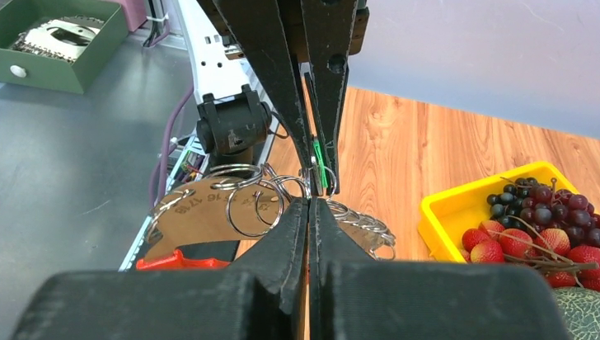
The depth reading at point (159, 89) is sixty-three centimetres.
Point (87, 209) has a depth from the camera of forty-eight centimetres.
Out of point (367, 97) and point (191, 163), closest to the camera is point (191, 163).
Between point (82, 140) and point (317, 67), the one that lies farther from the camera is point (82, 140).
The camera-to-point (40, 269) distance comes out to forty-three centimetres.
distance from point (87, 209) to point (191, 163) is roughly fifteen centimetres
